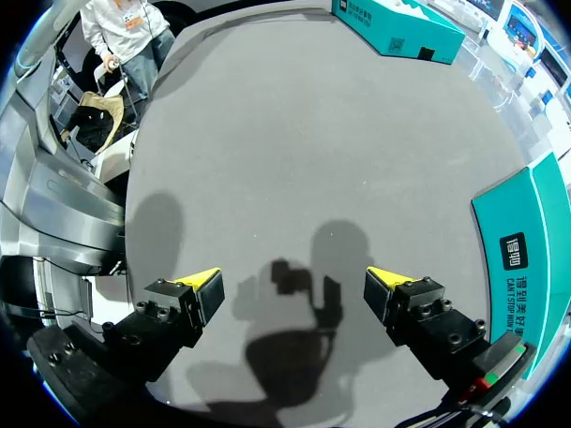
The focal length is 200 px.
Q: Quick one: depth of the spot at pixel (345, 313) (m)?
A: 0.222 metres
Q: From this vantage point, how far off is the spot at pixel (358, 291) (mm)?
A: 227 millimetres
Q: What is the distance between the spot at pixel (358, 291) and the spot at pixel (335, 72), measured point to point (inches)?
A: 15.8 inches
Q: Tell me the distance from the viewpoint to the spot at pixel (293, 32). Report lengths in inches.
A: 15.4 inches
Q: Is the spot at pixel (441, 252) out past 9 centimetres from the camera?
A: Yes
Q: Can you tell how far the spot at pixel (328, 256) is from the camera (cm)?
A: 24.3 centimetres
